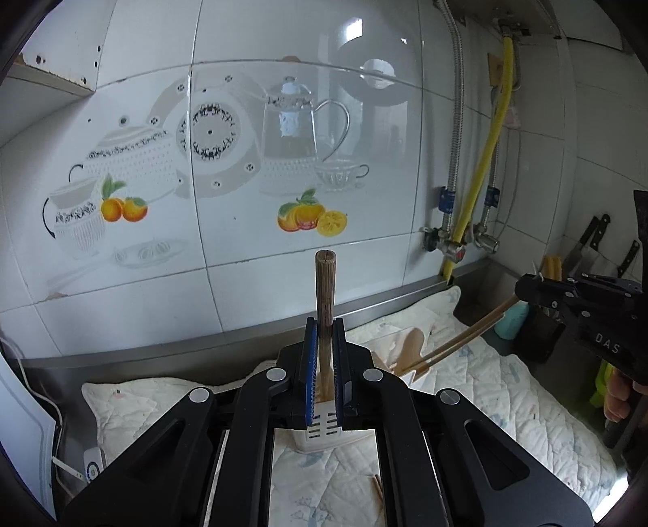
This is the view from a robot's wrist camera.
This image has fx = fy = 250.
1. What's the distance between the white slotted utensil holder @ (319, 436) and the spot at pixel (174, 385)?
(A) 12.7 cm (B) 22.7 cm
(B) 22.7 cm
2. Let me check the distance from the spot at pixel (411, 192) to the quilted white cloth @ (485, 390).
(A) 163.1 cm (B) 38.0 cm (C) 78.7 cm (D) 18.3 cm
(B) 38.0 cm
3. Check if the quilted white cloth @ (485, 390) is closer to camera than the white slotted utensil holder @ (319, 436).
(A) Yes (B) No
(B) No
